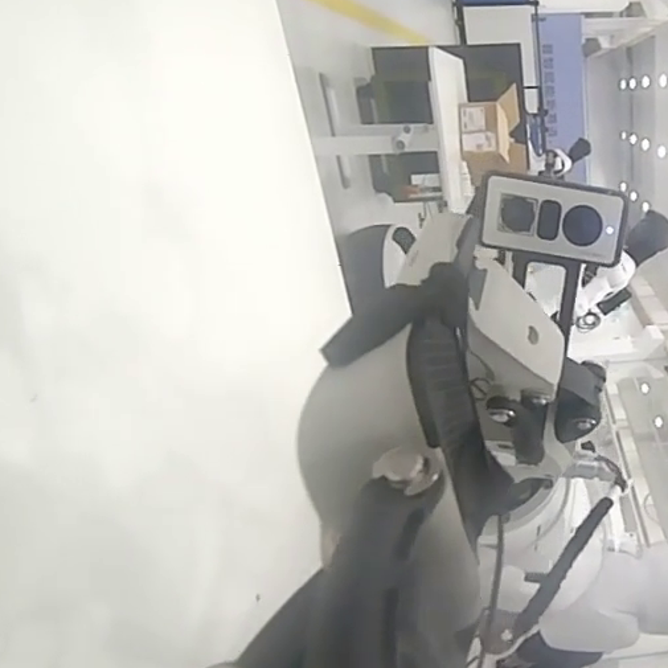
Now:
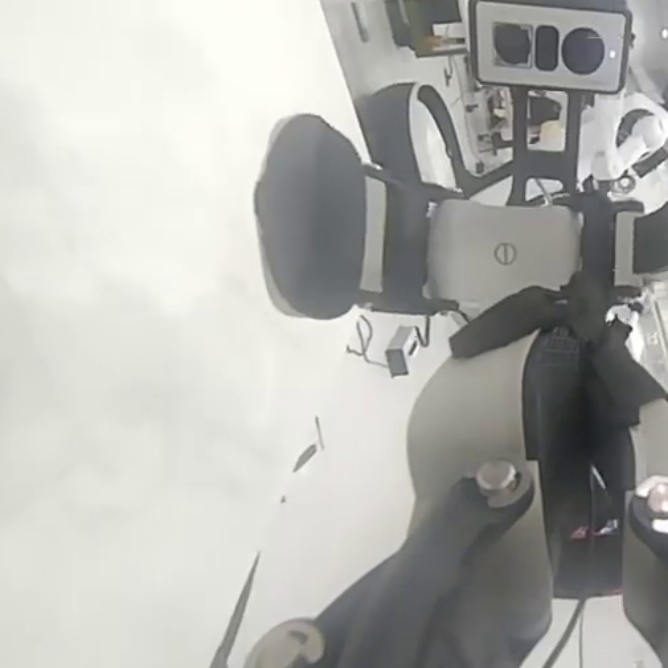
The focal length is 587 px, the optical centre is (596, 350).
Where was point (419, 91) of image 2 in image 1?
[395, 232]
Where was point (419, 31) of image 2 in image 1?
[398, 180]
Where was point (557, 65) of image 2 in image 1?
[557, 235]
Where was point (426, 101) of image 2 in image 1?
[400, 240]
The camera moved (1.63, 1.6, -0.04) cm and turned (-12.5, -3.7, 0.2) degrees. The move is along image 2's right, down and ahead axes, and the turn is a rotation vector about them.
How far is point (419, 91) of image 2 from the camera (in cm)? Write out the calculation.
Same point in image 1: (395, 232)
Lens distortion: small
Corrected for the turn = (395, 232) rotated by (12.5, 3.7, -0.2) degrees = (423, 95)
Disparity in x = 423 - 419 = 4 px, too small to triangulate
Depth by eye ≈ 239.7 cm
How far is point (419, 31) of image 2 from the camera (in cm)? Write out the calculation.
Same point in image 1: (398, 180)
Lens distortion: small
Corrected for the turn = (398, 180) rotated by (12.5, 3.7, -0.2) degrees = (422, 35)
Disparity in y = 35 - 31 = 4 px, too small to triangulate
Depth by eye ≈ 297.0 cm
